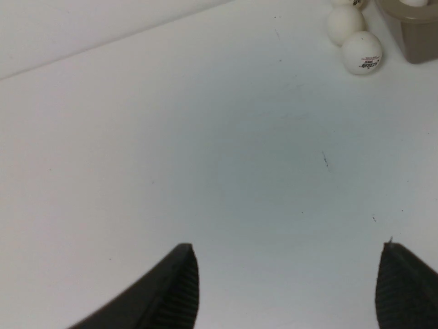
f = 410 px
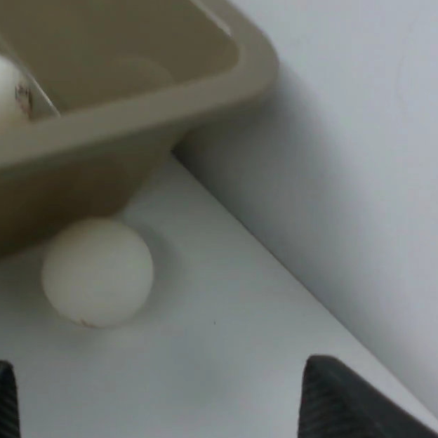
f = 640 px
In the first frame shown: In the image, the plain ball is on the right.
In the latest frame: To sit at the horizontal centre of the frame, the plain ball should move right.
